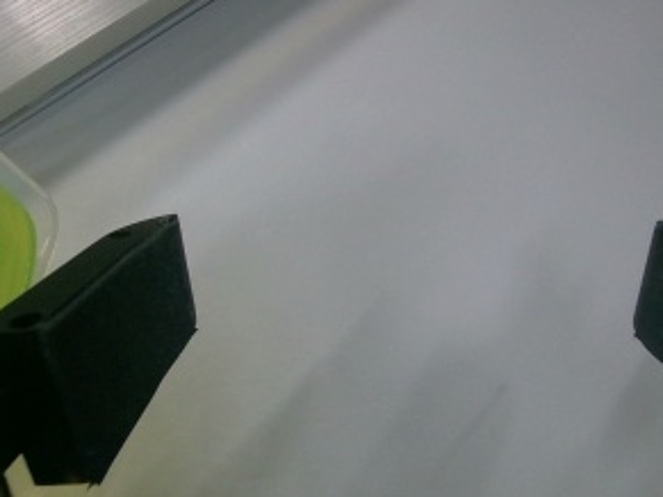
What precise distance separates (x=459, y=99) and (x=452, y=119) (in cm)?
1.1

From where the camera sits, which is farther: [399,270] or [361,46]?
[361,46]

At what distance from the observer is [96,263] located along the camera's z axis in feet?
0.265

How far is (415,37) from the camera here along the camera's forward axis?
0.201 metres

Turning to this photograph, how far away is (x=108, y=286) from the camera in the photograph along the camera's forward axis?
0.076 meters

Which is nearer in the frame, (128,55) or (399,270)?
(399,270)

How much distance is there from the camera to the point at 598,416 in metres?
0.116

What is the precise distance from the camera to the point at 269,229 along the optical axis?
0.534 feet

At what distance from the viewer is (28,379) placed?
0.215 ft

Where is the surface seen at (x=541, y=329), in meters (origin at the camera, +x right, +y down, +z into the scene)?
(0.057, 0.022, 0.129)

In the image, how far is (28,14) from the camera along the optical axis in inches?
8.93

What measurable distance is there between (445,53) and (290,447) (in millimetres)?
154

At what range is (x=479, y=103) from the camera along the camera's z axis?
0.577 ft

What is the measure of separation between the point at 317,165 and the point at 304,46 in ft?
0.217

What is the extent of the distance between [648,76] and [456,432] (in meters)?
0.146

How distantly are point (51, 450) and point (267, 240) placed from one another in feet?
0.322

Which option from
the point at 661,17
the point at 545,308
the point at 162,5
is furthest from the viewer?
the point at 162,5

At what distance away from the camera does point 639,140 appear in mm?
155

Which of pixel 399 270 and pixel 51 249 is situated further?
pixel 51 249

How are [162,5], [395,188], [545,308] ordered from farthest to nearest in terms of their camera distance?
[162,5] → [395,188] → [545,308]

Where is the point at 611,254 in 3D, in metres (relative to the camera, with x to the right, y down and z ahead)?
(0.082, 0.002, 0.137)

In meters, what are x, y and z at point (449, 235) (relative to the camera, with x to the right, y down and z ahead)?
(0.037, -0.004, 0.150)

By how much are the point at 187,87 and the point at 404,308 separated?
0.433 ft
